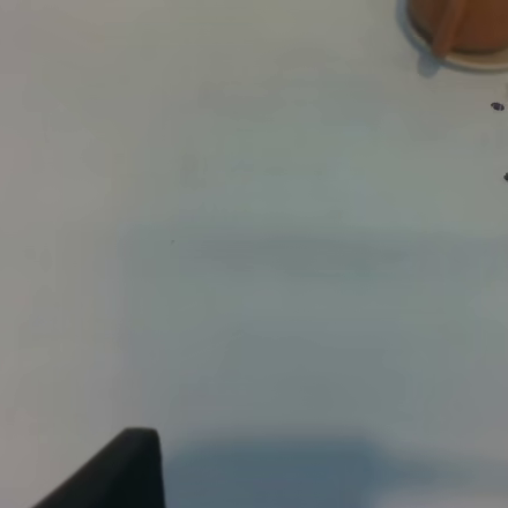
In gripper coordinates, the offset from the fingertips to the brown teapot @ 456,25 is 0.08 m to the right, 0.05 m up and 0.38 m forward.
